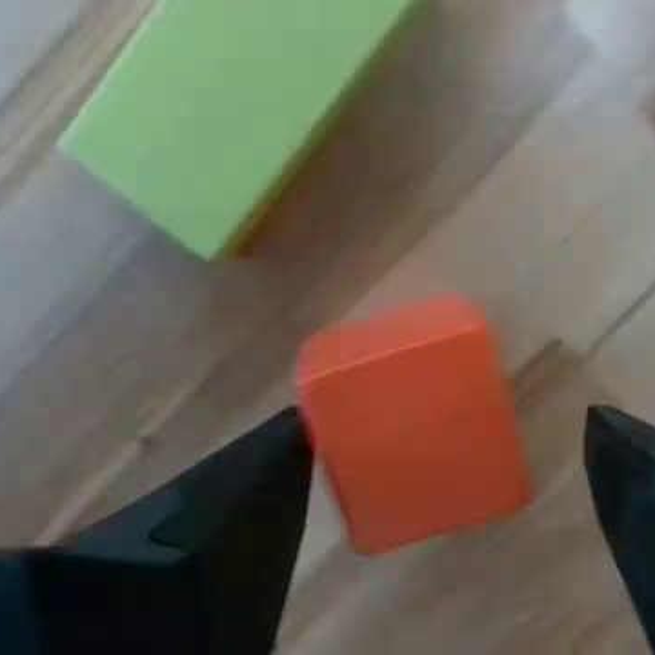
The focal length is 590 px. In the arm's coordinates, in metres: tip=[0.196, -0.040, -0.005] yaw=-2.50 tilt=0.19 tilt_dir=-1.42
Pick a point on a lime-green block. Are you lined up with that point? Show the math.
Lime-green block: pixel (226, 100)
Where the gripper would land: (456, 435)
Gap right in the picture ≈ -0.037 m
Gap up in the picture ≈ 0.058 m
Picture right, in the arm's axes = (cos(yaw), sin(yaw)) = (cos(-2.50), sin(-2.50)) = (-0.801, -0.598)
Picture up, in the arm's axes = (-sin(yaw), cos(yaw)) = (0.598, -0.801)
Move = gap right · picture right + gap up · picture up = -0.037 · (-0.801, -0.598) + 0.058 · (0.598, -0.801) = (0.064, -0.024) m
Target = tip + move = (0.196, -0.040) + (0.064, -0.024) = (0.260, -0.064) m
Distance to move = √(0.064² + (-0.024)²) = 0.068 m
Lined up (within 0.02 m)? 0.068 ≥ 0.02, so no
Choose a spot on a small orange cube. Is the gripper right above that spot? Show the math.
Small orange cube: pixel (413, 423)
Where the gripper would land: (456, 435)
Gap right in the picture ≈ -0.010 m
Gap up in the picture ≈ 0.011 m
Picture right, in the arm's axes = (cos(yaw), sin(yaw)) = (cos(-2.50), sin(-2.50)) = (-0.801, -0.598)
Picture up, in the arm's axes = (-sin(yaw), cos(yaw)) = (0.598, -0.801)
Move = gap right · picture right + gap up · picture up = -0.010 · (-0.801, -0.598) + 0.011 · (0.598, -0.801) = (0.015, -0.003) m
Target = tip + move = (0.196, -0.040) + (0.015, -0.003) = (0.211, -0.043) m
Distance to move = √(0.015² + (-0.003)²) = 0.015 m
Lined up (within 0.02 m)? 0.015 < 0.02, so yes
